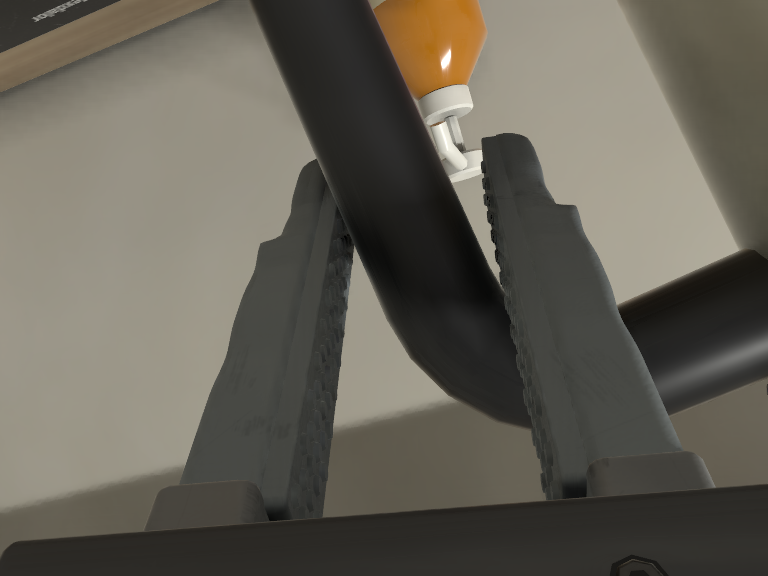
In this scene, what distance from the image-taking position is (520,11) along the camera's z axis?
1.503ft

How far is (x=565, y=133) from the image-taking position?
455 mm

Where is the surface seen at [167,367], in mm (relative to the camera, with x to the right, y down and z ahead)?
(-166, 61, 530)

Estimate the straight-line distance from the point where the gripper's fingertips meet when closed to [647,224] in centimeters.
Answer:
32.4

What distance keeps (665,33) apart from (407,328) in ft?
0.231

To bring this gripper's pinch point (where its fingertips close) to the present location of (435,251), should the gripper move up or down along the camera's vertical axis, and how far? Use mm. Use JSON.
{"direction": "down", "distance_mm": 20}

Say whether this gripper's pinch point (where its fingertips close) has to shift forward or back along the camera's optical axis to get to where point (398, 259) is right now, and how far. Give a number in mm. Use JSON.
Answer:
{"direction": "back", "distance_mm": 34}

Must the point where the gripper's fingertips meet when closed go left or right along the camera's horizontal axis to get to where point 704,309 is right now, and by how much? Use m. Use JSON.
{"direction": "right", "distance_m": 0.050}

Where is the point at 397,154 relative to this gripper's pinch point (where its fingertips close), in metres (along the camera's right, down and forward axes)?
(-0.005, 0.001, -0.036)

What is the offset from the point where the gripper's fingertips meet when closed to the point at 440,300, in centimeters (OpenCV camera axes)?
(0.3, 2.9, -3.5)

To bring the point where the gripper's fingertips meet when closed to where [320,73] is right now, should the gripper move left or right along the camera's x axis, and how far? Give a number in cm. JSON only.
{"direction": "left", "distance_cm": 2.0}

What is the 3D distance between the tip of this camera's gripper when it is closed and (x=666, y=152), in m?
0.331

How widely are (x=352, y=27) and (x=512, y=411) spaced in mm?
79

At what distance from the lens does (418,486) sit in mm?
489

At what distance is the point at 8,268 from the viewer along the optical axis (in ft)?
1.835

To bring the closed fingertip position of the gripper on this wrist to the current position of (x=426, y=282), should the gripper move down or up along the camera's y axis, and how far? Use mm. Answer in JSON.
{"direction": "down", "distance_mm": 25}

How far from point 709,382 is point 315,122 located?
0.289 ft

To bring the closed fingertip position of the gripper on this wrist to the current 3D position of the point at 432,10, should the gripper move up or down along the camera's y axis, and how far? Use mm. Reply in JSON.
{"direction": "up", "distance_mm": 120}

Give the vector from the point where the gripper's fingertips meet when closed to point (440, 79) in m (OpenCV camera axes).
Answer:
(0.023, -0.089, 0.215)

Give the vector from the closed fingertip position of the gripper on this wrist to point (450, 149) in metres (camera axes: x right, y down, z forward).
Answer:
(0.023, -0.038, 0.157)
